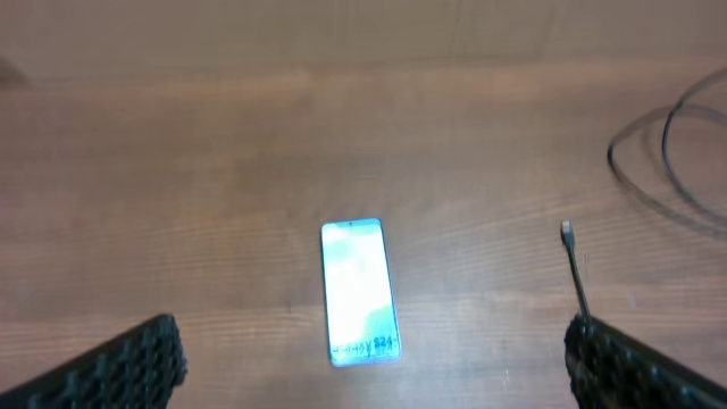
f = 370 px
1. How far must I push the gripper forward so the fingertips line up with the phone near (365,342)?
Close to 8.5 inches.
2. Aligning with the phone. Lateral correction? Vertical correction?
Just 0.0 inches to the right and 9.1 inches down.
